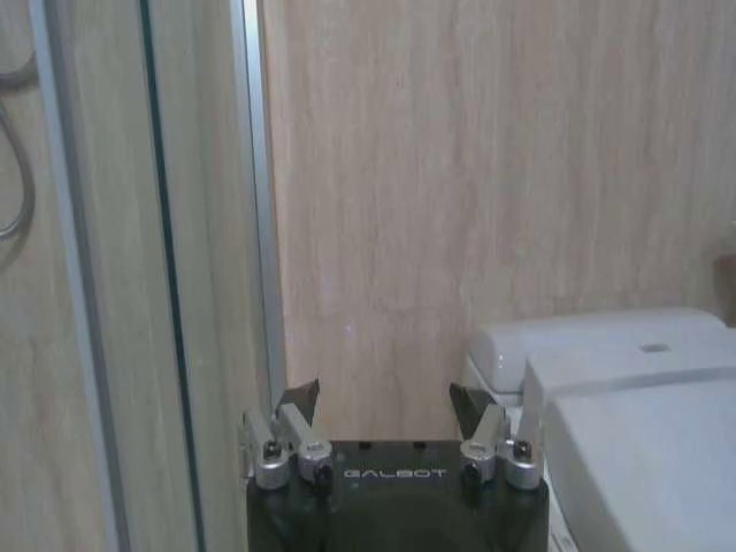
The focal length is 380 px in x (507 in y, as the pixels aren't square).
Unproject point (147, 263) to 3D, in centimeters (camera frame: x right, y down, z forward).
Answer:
(-24.8, -1.4, 40.1)

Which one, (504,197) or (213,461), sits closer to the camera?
(213,461)

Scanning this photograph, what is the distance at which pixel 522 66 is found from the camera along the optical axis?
71.6 centimetres

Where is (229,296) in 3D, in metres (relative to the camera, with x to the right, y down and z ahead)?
(-0.253, 0.020, 0.642)

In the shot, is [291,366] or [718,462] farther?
[291,366]

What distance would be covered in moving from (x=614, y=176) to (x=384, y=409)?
60.6 cm

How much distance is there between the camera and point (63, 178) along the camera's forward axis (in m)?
0.38

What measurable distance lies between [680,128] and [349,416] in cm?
82.9

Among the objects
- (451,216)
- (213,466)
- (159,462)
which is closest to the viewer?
(159,462)

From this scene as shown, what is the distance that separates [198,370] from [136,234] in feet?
0.45

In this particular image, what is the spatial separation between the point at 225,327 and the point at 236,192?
0.590 ft

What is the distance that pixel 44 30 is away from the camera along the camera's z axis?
36.6 cm

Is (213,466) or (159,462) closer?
(159,462)

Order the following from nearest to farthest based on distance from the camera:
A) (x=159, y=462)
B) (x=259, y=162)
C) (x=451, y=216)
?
(x=159, y=462) < (x=259, y=162) < (x=451, y=216)

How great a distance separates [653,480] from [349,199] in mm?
558

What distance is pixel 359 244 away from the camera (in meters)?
0.74

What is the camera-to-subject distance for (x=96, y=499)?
0.76 metres

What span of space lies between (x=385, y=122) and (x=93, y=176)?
0.48 metres

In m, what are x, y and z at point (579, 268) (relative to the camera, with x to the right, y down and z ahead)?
(0.438, -0.020, 0.789)

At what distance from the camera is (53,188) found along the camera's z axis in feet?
2.21

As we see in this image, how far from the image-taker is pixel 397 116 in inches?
27.97

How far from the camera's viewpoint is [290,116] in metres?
0.70

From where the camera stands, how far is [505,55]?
0.71m
